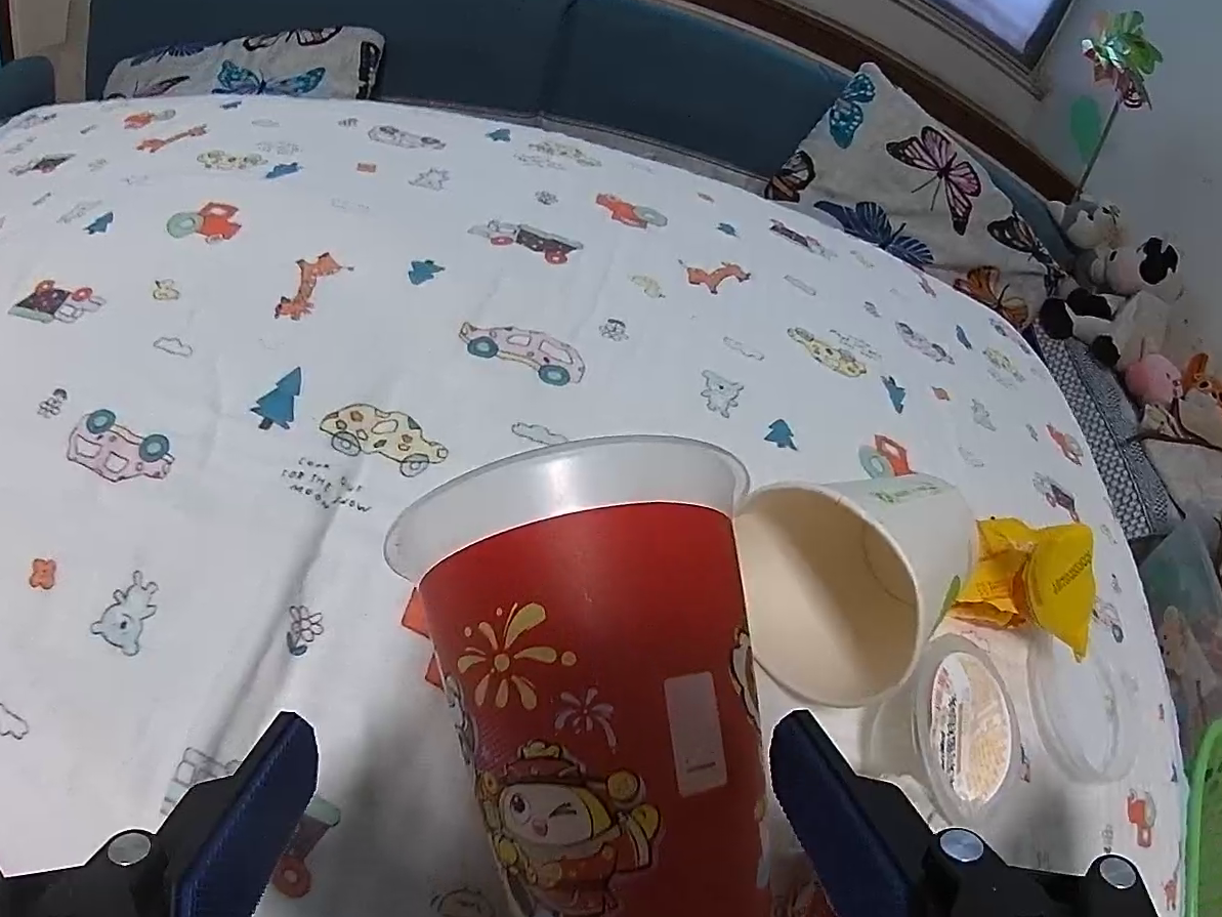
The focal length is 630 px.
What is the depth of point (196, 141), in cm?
31.1
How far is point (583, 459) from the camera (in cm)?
11.9
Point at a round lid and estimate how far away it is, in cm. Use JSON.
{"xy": [1072, 695], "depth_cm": 23.0}
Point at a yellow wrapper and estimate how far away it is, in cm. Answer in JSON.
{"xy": [1033, 575], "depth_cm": 19.0}
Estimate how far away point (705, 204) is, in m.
0.38
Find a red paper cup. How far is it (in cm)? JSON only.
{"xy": [578, 575], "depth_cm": 11.7}
